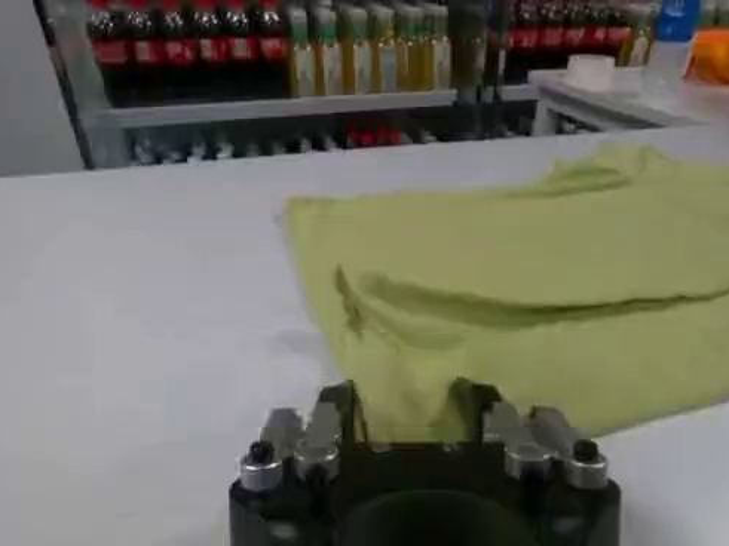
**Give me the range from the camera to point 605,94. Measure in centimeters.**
about 93.9 centimeters

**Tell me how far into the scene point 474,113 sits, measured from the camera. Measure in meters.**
about 1.270 meters

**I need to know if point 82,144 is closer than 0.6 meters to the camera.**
no

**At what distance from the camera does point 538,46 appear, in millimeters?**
about 1346 millimeters

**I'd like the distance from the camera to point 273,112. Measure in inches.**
about 48.5 inches

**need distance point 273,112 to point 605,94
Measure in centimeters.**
about 75.5 centimeters

